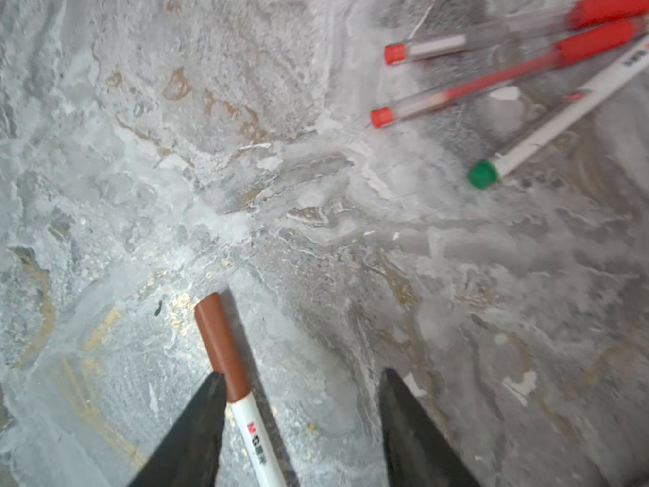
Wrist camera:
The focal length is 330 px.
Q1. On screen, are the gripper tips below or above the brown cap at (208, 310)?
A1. Below

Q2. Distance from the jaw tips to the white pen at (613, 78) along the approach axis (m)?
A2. 0.090m

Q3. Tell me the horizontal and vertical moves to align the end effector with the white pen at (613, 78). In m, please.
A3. Right: 0.135m, up: 0.071m

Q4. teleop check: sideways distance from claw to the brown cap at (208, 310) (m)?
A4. Left: 0.043m

